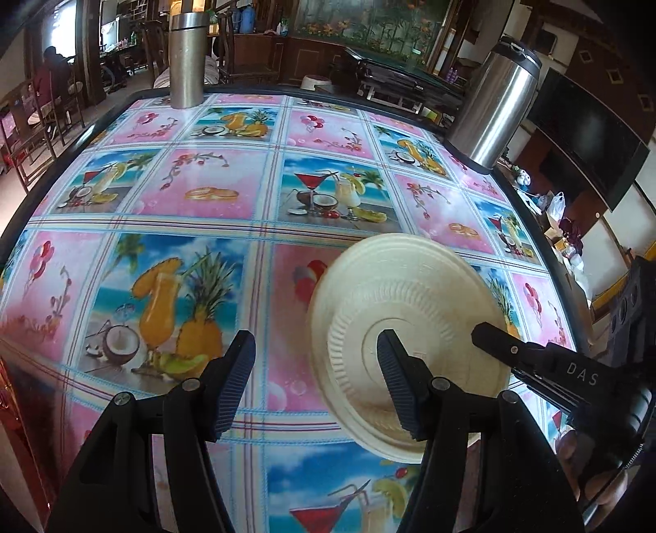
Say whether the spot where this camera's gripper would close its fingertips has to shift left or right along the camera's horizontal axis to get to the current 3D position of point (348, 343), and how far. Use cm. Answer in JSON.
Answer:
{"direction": "right", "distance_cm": 2.2}

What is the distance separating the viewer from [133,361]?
0.13 metres

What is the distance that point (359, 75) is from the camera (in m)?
1.33

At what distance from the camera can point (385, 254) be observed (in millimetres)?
165

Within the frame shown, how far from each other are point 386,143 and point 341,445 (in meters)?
0.40

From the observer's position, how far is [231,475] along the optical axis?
10.4cm

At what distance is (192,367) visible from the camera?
137 mm

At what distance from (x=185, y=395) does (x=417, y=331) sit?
0.512 ft

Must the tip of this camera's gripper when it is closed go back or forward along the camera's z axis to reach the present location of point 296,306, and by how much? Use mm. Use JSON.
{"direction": "forward", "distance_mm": 43}

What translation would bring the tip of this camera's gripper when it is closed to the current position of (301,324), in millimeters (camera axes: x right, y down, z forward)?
(-9, 3, 36)

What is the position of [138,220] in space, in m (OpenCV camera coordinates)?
(-0.162, -0.044, 0.188)

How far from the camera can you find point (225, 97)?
1.225ft

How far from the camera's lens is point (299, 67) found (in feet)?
7.22

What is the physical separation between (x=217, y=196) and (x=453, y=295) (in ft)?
0.72

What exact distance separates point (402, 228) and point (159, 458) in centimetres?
28.0

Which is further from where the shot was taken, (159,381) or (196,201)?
(196,201)

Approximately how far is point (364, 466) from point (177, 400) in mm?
125

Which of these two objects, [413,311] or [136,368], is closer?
[136,368]

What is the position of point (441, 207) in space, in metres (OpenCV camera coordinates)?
(0.162, -0.078, 0.288)

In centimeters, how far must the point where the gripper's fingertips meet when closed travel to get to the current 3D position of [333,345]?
2.7

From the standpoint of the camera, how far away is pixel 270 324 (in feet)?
0.54

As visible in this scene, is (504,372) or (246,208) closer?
(504,372)

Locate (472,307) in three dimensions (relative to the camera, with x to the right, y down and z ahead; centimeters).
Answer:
(11.5, 2.9, 15.8)

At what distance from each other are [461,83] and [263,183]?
3640 mm

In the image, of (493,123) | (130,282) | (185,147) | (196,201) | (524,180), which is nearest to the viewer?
(130,282)

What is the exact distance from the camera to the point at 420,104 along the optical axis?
1.54 meters

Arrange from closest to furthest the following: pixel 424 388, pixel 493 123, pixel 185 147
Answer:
pixel 424 388
pixel 185 147
pixel 493 123
